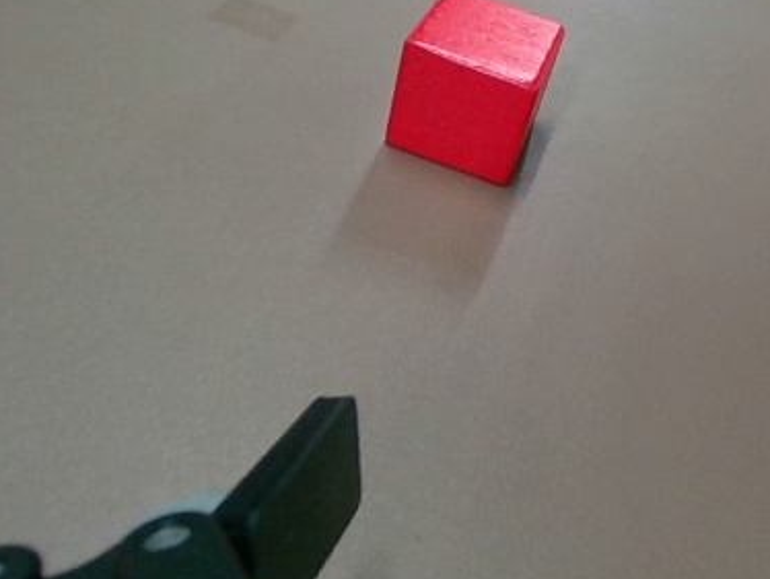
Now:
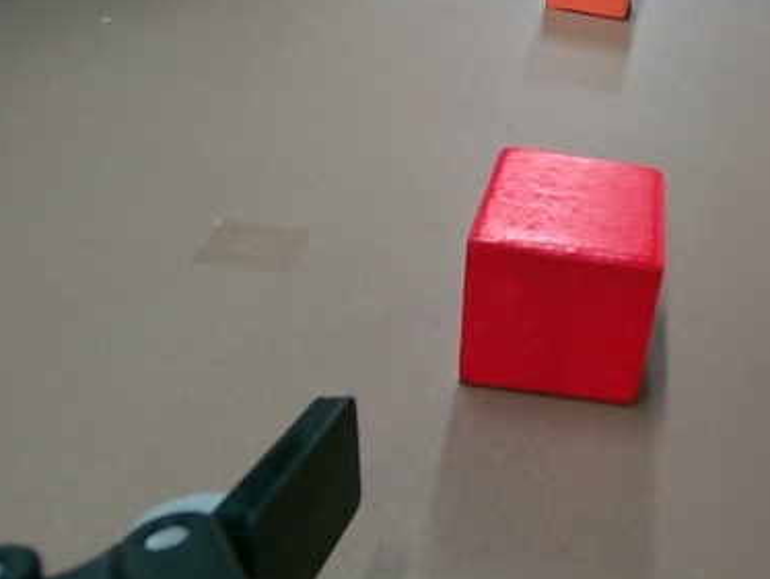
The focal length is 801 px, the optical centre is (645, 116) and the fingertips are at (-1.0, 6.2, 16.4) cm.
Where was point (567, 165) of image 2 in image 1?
[496, 8]
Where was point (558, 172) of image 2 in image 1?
[487, 11]
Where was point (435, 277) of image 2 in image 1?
[385, 70]
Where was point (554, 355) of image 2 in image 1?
[452, 137]
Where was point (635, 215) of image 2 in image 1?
[532, 52]
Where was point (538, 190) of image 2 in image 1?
[466, 20]
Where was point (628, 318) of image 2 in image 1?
[508, 122]
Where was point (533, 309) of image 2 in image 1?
[442, 101]
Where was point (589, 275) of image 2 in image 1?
[485, 84]
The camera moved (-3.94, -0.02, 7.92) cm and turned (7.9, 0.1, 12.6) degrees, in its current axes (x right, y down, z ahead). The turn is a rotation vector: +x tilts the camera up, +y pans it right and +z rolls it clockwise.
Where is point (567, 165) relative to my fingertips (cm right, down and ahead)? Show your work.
Match in image 1: (496, 8)
Lens distortion: small
Corrected for the turn = (496, 8) rotated by (-7.9, -0.1, -12.6) degrees = (488, 153)
Parallax in x = 488 - 567 = -79 px
Pixels from centre = 488 - 645 = -157 px
Depth = (focal length · move right - pixels from centre · move ahead) / parallax = (801 · (-3.94) - (-157) · 7.92) / (-79) = (-3155.94 - (-1243.44)) / (-79) = -1912.5 / (-79) = 24.2 cm
Right of the camera = (x - centre x) · depth / focal length = (567 - 645) · 24.2 / 801 = -2.4 cm
Down from the camera = (y - centre y) · depth / focal length = (165 - 116) · 24.2 / 801 = 1.5 cm
Offset = (right, down, depth) - fingertips = (-2.4, 1.5, 24.2) - (-1.0, 6.2, 16.4) = (-1.4, -4.7, 7.8) cm
Between the fingers? no
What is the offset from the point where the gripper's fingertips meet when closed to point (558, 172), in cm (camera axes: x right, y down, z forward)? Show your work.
Match in image 1: (487, 11)
Lens distortion: small
Corrected for the turn = (487, 11) rotated by (-7.9, -0.1, -12.6) degrees = (479, 158)
Parallax in x = 479 - 558 = -79 px
Pixels from centre = 479 - 645 = -166 px
Depth = (focal length · move right - pixels from centre · move ahead) / parallax = (801 · (-3.94) - (-166) · 7.92) / (-79) = (-3155.94 - (-1314.72)) / (-79) = -1841.22 / (-79) = 23.3 cm
Right of the camera = (x - centre x) · depth / focal length = (558 - 645) · 23.3 / 801 = -2.5 cm
Down from the camera = (y - centre y) · depth / focal length = (172 - 116) · 23.3 / 801 = 1.6 cm
Offset = (right, down, depth) - fingertips = (-2.5, 1.6, 23.3) - (-1.0, 6.2, 16.4) = (-1.5, -4.6, 6.9) cm
Between the fingers? no
